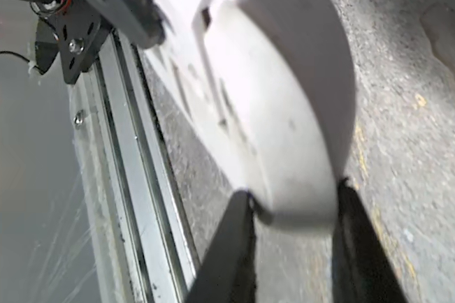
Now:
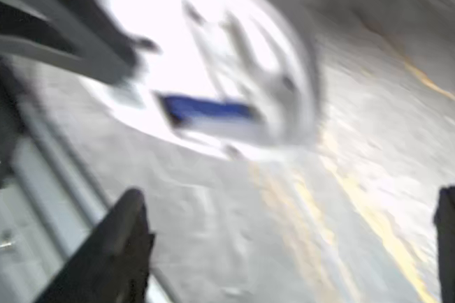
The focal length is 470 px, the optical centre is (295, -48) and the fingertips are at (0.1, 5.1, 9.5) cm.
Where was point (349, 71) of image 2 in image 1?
[402, 93]
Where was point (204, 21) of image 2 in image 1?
[203, 24]
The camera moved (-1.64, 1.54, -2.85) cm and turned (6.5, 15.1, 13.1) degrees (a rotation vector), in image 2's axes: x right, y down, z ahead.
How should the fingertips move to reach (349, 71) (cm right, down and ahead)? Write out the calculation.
Match in image 1: (402, 93)
Lens distortion: small
Corrected for the turn = (402, 93) rotated by (-6.5, -15.1, -13.1) degrees = (314, 133)
Parallax in y = 133 - 71 = 62 px
Pixels from centre = 133 - (-48) = 181 px
Depth = (focal length * move down - pixels from centre * move ahead) / parallax = (470 * 1.54 - 181 * (-2.85)) / 62 = (723.8 - (-515.85)) / 62 = 1239.65 / 62 = 20.0 cm
Right of the camera: about 2.3 cm
Down from the camera: about 4.7 cm
Offset = (right, down, depth) - fingertips = (2.3, 4.7, 20.0) - (0.1, 5.1, 9.5) = (2.2, -0.4, 10.5) cm
Is that point where the fingertips would close? no
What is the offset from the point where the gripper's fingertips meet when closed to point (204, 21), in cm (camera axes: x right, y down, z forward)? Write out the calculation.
Match in image 1: (203, 24)
Lens distortion: small
Corrected for the turn = (203, 24) rotated by (-6.5, -15.1, -13.1) degrees = (89, 125)
Parallax in x = 89 - 204 = -115 px
Pixels from centre = 89 - 295 = -206 px
Depth = (focal length * move right - pixels from centre * move ahead) / parallax = (470 * (-1.64) - (-206) * (-2.85)) / (-115) = (-770.8 - 587.1) / (-115) = -1357.9 / (-115) = 11.8 cm
Right of the camera = (x - centre x) * depth / focal length = (204 - 295) * 11.8 / 470 = -2.3 cm
Down from the camera = (y - centre y) * depth / focal length = (21 - (-48)) * 11.8 / 470 = 1.7 cm
Offset = (right, down, depth) - fingertips = (-2.3, 1.7, 11.8) - (0.1, 5.1, 9.5) = (-2.4, -3.4, 2.3) cm
Is that point where the fingertips would close? no
